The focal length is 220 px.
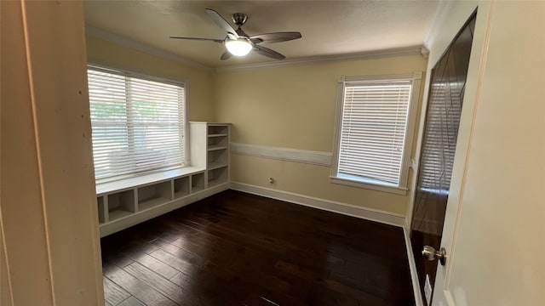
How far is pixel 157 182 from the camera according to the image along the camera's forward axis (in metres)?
3.15

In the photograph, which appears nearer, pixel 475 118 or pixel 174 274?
pixel 475 118

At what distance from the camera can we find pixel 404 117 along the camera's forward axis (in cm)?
300

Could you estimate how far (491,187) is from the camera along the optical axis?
0.57 meters

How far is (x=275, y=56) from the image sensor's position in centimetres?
254

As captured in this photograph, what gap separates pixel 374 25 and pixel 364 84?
3.44 feet

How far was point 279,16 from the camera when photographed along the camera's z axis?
2.14m

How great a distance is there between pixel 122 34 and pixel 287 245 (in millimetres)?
3247

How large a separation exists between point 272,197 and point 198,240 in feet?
5.67

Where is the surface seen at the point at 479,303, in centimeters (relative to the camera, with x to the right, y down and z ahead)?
(52, 38, 56)

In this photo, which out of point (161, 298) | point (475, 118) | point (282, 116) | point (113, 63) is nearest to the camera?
point (475, 118)

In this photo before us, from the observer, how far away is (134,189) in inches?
114

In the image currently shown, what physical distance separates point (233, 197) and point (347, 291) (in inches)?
102

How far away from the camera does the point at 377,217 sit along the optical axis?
3.26 metres

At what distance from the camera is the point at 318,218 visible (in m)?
3.30

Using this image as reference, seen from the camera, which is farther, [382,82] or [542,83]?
[382,82]

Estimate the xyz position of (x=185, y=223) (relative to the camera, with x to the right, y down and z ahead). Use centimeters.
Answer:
(-119, 96, 304)

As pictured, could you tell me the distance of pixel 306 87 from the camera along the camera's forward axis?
3.59 meters

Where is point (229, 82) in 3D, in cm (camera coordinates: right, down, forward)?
(-83, -137, 429)

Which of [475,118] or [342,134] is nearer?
[475,118]

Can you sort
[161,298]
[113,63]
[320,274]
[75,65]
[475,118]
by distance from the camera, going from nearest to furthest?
1. [75,65]
2. [475,118]
3. [161,298]
4. [320,274]
5. [113,63]

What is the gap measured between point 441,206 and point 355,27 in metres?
1.89

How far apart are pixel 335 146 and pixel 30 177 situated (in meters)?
3.40
